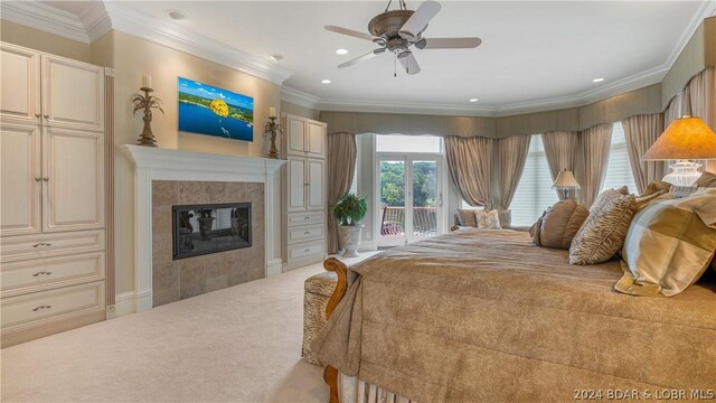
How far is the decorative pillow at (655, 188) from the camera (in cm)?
221.5
